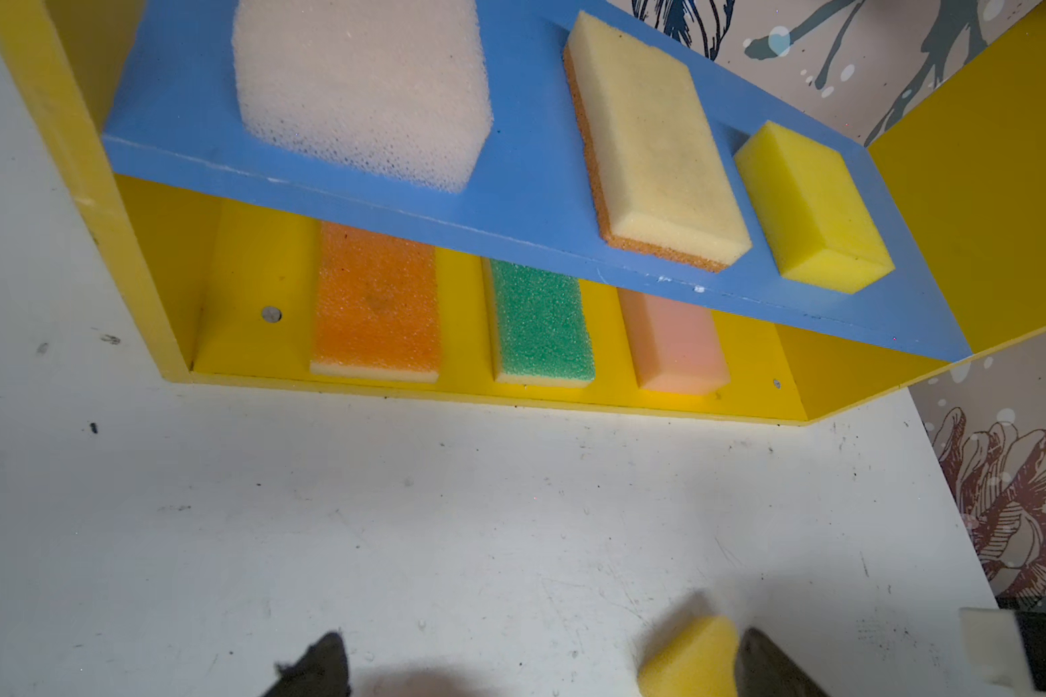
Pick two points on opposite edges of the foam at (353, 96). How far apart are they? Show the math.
Physical size ≈ 7.3 cm
Edges: (238, 96), (488, 96)
Size in the image = 488 − 238 = 250 px
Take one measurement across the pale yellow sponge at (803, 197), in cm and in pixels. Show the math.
Physical size ≈ 10.3 cm
Edges: (767, 123), (849, 293)
Size in the image = √((849 − 767)² + (293 − 123)²) = 189 px
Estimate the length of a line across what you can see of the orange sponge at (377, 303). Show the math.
Physical size ≈ 6.5 cm
Edges: (316, 298), (437, 308)
Size in the image = √((437 − 316)² + (308 − 298)²) = 121 px
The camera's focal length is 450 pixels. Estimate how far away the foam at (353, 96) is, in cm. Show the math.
Distance from the camera = focal length × physical size ÷ size in the image = 450 × 7.3 ÷ 250 = 13.1 cm
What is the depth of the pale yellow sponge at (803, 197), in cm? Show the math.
Distance from the camera = focal length × physical size ÷ size in the image = 450 × 10.3 ÷ 189 = 24.5 cm
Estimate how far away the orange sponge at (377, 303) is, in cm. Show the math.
Distance from the camera = focal length × physical size ÷ size in the image = 450 × 6.5 ÷ 121 = 24.2 cm
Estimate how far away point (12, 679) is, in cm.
16.8
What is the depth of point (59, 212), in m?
0.233
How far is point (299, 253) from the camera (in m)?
0.268
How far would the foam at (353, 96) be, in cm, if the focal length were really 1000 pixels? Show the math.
Distance from the camera = focal length × physical size ÷ size in the image = 1000 × 7.3 ÷ 250 = 29.2 cm
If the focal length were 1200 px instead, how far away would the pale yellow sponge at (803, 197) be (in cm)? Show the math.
Distance from the camera = focal length × physical size ÷ size in the image = 1200 × 10.3 ÷ 189 = 65.4 cm
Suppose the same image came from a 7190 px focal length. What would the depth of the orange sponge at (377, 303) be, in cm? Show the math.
Distance from the camera = focal length × physical size ÷ size in the image = 7190 × 6.5 ÷ 121 = 386.2 cm
